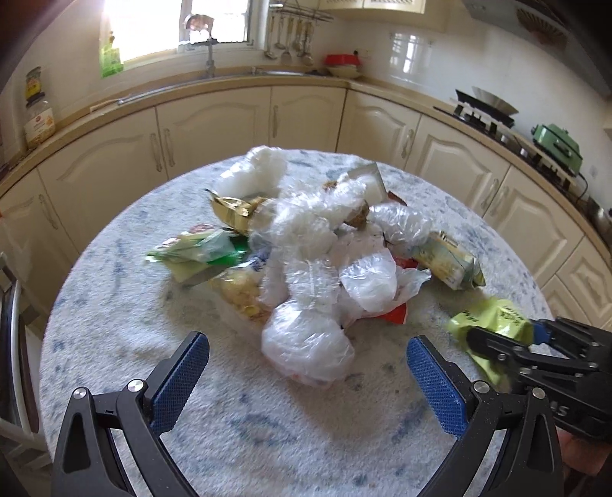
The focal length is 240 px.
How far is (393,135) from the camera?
3.189 ft

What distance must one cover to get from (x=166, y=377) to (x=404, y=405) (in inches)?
6.98

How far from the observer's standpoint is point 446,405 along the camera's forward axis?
72 mm

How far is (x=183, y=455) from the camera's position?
0.124m

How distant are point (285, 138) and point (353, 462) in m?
1.151

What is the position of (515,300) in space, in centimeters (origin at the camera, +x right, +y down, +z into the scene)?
(29.2, 4.2, 25.3)

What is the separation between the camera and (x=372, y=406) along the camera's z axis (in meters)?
0.168

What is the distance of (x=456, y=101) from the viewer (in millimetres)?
751

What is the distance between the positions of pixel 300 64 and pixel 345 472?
1845 mm

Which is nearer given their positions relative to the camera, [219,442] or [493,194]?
[219,442]

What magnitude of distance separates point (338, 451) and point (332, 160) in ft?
1.453

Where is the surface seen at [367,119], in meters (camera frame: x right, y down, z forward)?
(0.284, -0.753, 1.019)

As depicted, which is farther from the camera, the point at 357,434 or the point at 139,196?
the point at 139,196

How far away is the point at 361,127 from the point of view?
1073 mm

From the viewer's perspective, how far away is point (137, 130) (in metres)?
0.532

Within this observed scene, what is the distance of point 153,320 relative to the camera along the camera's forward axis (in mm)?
189

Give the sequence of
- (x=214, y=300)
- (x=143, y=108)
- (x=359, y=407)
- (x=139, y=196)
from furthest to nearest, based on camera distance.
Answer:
(x=139, y=196)
(x=143, y=108)
(x=214, y=300)
(x=359, y=407)

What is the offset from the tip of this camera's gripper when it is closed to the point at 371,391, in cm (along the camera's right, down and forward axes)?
(5.0, 6.3, 4.5)

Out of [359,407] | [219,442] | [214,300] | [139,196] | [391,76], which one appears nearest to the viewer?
[219,442]

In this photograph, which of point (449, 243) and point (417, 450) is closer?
point (417, 450)

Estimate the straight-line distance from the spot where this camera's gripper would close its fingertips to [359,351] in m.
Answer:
0.086

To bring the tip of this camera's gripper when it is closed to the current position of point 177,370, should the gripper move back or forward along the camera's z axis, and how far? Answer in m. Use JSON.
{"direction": "back", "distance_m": 0.051}

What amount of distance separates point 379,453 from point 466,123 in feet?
3.904

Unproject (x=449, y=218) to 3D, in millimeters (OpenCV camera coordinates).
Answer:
(235, -88, 358)

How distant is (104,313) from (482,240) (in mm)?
531

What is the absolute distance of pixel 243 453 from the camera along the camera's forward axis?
0.135 metres

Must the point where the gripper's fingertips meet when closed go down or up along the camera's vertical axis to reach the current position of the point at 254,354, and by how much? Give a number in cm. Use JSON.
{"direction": "down", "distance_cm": 3.3}
